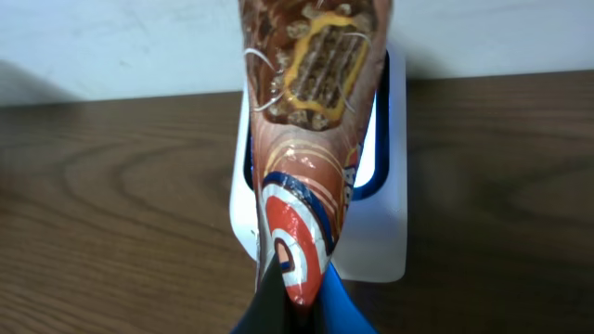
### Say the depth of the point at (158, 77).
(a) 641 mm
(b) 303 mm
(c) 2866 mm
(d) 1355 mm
(b) 303 mm

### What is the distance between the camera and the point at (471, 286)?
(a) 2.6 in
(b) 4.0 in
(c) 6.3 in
(c) 6.3 in

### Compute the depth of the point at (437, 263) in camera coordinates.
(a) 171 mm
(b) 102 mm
(a) 171 mm

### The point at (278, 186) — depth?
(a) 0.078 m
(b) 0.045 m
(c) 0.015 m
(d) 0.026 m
(a) 0.078 m

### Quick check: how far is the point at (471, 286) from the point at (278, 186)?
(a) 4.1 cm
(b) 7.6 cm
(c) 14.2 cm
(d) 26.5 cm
(c) 14.2 cm

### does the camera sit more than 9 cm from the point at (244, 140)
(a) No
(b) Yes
(b) Yes

